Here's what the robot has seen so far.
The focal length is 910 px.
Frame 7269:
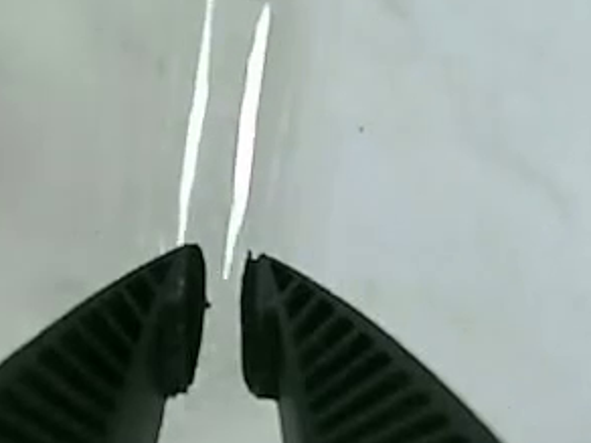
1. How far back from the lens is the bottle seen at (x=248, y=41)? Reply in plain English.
I'd say 8.1 inches.
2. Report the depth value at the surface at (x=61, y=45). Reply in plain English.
8.1 inches or so.
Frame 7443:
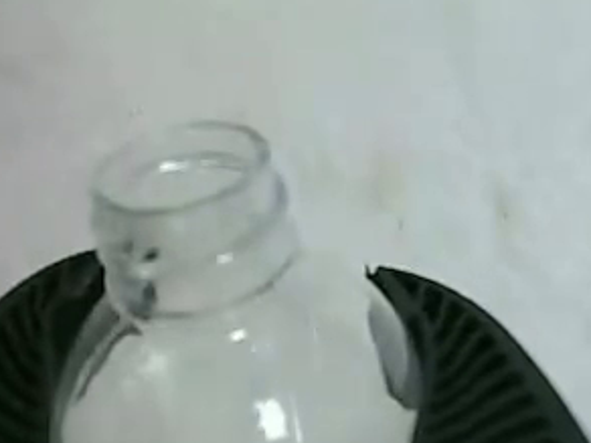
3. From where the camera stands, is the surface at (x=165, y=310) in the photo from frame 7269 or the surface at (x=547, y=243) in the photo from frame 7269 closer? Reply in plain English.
The surface at (x=165, y=310) in the photo from frame 7269 is the nearer one.
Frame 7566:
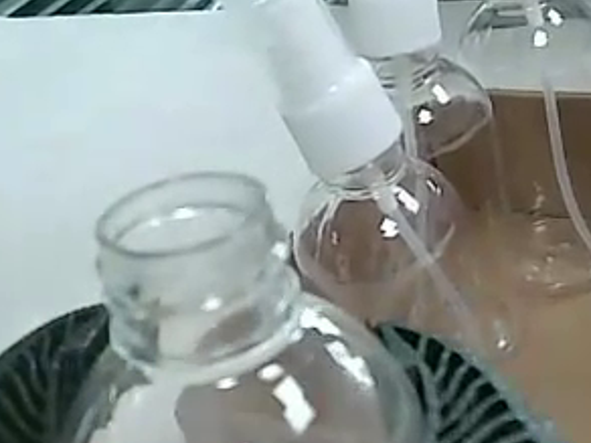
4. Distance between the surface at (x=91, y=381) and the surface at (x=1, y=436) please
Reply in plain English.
It's about 0.5 inches.
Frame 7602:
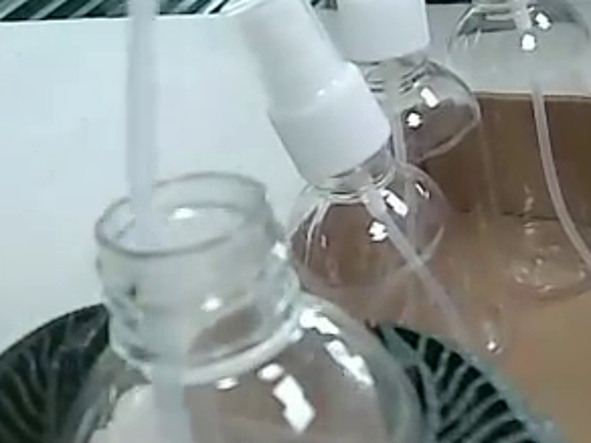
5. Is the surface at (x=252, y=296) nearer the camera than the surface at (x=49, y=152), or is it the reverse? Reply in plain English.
The surface at (x=252, y=296) is closest.
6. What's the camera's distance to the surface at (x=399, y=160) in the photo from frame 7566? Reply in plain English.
Looks like 7.5 inches.
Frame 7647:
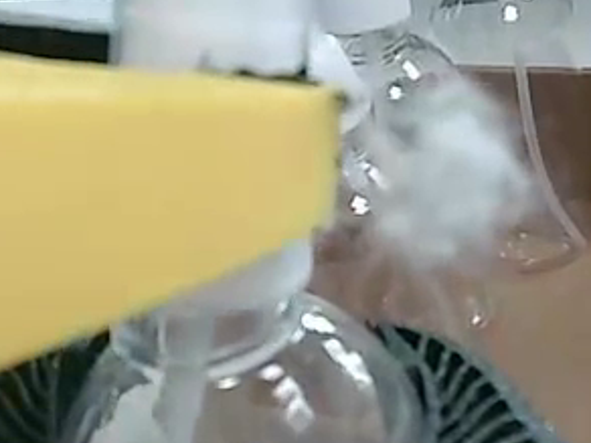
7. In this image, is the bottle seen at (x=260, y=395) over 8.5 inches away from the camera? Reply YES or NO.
NO.
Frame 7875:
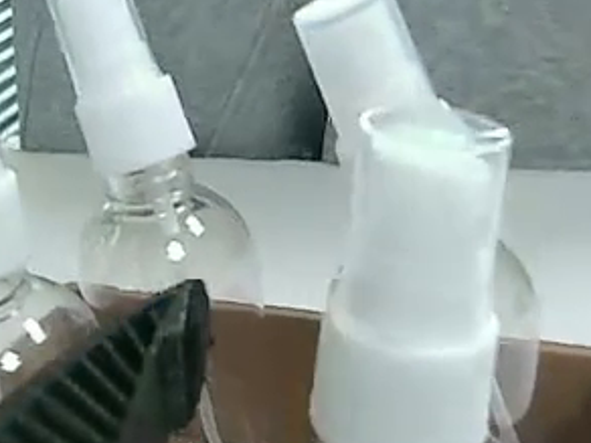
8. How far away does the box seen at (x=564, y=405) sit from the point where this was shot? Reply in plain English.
It's roughly 8.9 inches from the lens.
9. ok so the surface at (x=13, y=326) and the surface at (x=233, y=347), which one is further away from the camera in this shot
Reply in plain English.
Looks like the surface at (x=233, y=347).
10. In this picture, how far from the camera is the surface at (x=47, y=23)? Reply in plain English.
That's 18.2 inches.
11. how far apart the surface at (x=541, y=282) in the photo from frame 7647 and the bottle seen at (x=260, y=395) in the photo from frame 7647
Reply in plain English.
About 8.4 inches apart.
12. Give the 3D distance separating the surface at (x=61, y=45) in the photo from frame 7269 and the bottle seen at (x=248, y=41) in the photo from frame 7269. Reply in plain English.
About 1.7 inches, straight-line.
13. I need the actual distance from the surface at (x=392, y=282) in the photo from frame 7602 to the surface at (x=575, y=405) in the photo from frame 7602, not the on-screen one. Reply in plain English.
Approximately 3.7 inches.
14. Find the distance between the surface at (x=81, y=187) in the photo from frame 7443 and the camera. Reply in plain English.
Looks like 10.0 inches.
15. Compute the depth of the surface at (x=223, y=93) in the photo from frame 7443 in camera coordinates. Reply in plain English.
Looks like 9.7 inches.
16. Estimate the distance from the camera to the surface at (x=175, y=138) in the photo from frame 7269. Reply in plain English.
Estimated at 8.2 inches.
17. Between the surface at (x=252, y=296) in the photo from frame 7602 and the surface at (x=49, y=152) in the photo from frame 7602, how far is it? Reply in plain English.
Looks like 16.8 inches.
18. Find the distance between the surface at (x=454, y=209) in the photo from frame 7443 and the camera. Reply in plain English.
That's 9.8 inches.
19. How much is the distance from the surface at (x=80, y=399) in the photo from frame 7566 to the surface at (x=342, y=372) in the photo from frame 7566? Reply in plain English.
I get 1.2 inches.
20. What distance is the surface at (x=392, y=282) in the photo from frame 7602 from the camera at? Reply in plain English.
The camera is 8.0 inches from the surface at (x=392, y=282) in the photo from frame 7602.
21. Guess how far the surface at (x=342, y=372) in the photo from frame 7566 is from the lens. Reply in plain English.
Estimated at 4.1 inches.
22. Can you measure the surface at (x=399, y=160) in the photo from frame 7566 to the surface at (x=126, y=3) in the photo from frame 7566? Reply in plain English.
They're about 34.6 inches apart.
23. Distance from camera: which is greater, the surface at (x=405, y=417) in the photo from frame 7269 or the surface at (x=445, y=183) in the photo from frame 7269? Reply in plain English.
The more distant is the surface at (x=445, y=183) in the photo from frame 7269.
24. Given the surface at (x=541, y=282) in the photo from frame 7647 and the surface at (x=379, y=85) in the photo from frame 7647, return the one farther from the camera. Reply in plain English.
Probably the surface at (x=541, y=282) in the photo from frame 7647.
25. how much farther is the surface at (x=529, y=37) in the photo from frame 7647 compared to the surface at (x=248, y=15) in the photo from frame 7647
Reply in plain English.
6.8 inches, approximately.
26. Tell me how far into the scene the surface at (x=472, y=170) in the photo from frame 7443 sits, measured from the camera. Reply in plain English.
Approximately 9.7 inches.
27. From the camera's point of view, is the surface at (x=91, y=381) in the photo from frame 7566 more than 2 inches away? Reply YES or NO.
YES.
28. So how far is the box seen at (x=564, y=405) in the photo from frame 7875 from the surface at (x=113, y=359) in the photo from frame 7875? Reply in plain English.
roughly 5.8 inches
